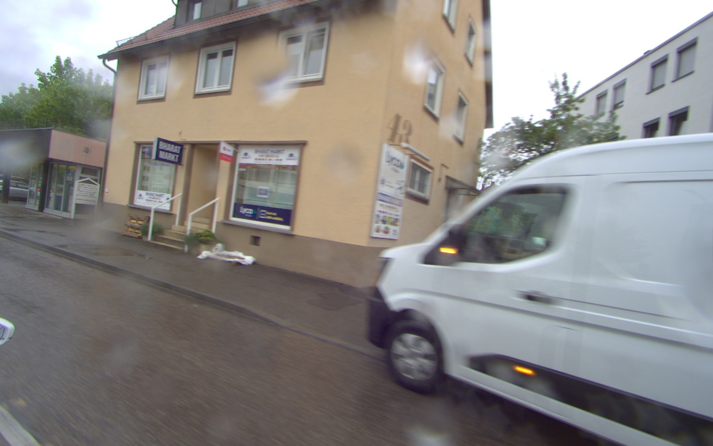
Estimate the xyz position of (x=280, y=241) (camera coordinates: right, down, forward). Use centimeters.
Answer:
(-212, 21, 1010)

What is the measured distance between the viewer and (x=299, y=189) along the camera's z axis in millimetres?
9818

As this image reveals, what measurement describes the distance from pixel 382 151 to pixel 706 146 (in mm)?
6704

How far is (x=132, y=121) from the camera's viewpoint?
14505 millimetres

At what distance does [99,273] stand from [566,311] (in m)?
8.51

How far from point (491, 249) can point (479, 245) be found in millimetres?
108

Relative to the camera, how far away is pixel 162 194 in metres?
13.3

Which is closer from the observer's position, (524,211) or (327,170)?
(524,211)

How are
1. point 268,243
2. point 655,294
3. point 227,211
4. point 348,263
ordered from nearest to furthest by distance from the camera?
point 655,294 < point 348,263 < point 268,243 < point 227,211

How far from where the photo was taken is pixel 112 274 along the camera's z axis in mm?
7646

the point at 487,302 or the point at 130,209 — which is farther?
the point at 130,209

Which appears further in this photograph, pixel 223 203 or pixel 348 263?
pixel 223 203

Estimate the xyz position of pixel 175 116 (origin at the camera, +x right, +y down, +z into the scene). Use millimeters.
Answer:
(-6462, -3963, 12974)

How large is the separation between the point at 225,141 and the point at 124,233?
6034 mm

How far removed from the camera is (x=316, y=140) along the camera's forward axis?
9647mm

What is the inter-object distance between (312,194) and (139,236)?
786 centimetres

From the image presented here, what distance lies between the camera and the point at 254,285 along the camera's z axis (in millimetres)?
7732

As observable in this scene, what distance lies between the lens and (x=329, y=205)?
30.6 feet

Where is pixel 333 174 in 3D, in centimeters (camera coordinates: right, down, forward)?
(-62, -143, 930)

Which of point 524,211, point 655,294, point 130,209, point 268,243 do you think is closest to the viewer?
point 655,294

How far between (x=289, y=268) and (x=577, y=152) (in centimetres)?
798

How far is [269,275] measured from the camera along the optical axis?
9.08m

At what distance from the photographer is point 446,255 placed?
11.5 feet
